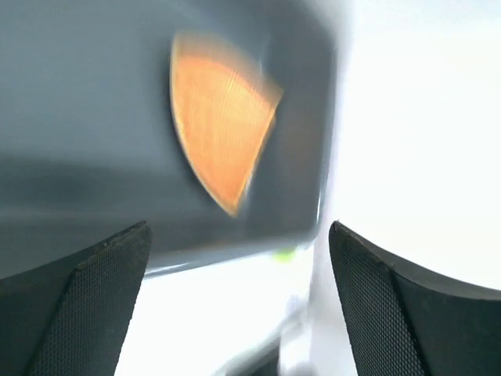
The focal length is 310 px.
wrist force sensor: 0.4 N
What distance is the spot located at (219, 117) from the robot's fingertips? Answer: about 0.379m
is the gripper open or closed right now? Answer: The gripper is open.
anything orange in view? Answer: Yes, one orange piece.
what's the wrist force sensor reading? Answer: The wrist force sensor reads 0.4 N.
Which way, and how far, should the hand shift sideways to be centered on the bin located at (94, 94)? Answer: left by 0.177m
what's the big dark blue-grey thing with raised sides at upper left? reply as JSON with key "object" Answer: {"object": "bin"}
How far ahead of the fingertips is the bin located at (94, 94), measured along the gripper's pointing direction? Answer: about 0.227m
